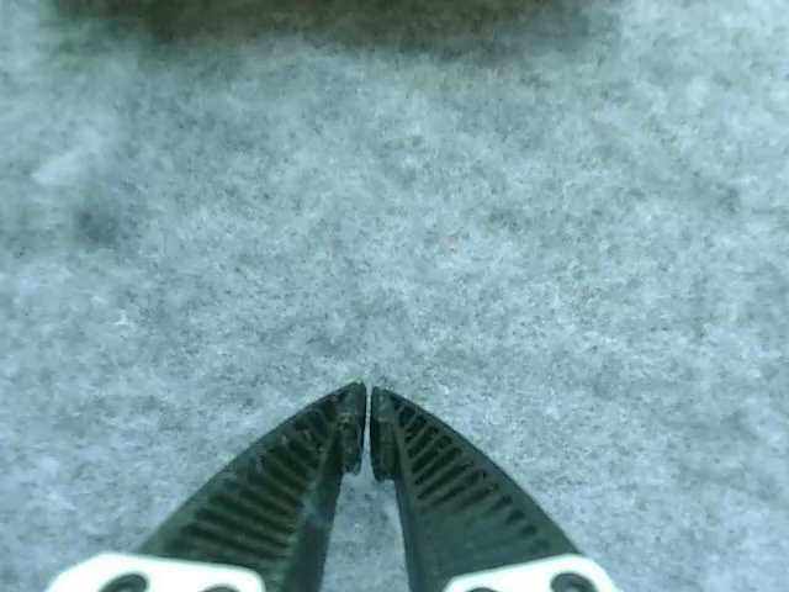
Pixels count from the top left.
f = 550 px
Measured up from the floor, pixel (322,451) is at 3 cm.
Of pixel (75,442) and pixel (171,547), pixel (75,442) is lower.
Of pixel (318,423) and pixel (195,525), pixel (195,525) is higher.
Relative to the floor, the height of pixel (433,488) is 4 cm.
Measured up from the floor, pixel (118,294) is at 0 cm.
